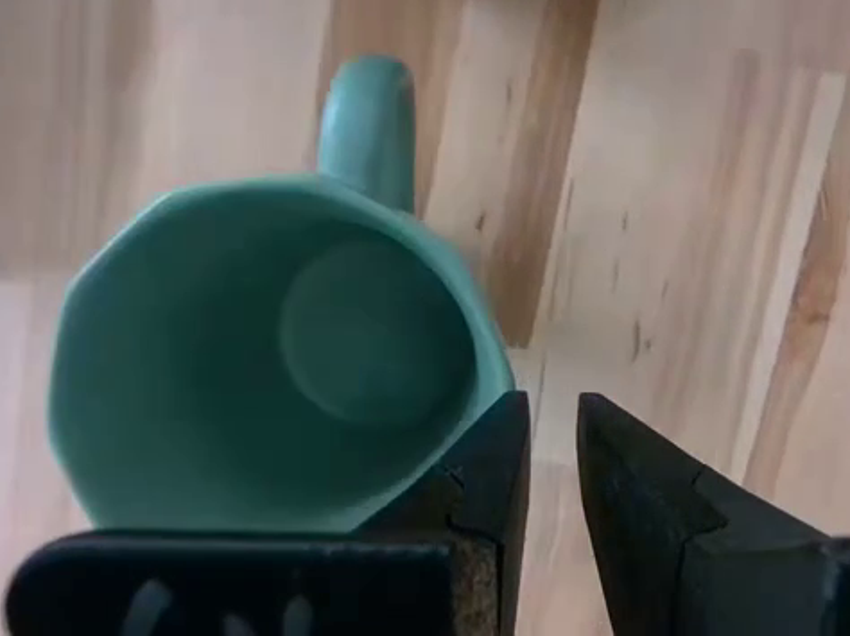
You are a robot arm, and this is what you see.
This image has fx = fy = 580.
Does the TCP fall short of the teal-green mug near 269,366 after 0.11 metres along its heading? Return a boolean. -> False
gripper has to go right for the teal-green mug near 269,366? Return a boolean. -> False
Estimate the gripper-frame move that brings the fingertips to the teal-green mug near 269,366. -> Left: 0.085 metres, down: 0.021 metres and forward: 0.070 metres
